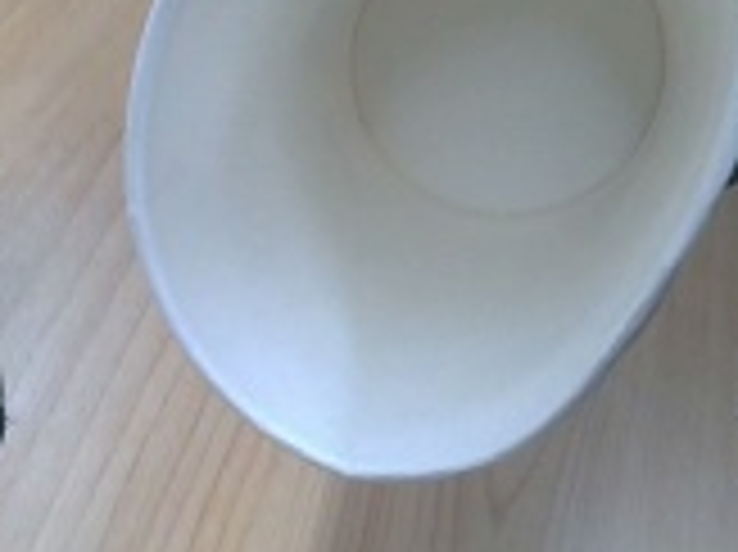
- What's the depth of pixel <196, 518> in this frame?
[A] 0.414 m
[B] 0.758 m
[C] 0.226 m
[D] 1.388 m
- [C]
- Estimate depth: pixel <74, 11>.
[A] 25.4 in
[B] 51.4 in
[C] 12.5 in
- [C]
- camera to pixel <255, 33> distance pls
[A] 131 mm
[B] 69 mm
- [A]
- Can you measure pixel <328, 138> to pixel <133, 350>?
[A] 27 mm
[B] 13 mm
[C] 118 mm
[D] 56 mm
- [C]
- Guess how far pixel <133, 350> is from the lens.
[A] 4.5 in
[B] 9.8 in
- [B]
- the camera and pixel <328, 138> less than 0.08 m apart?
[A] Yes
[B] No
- [B]
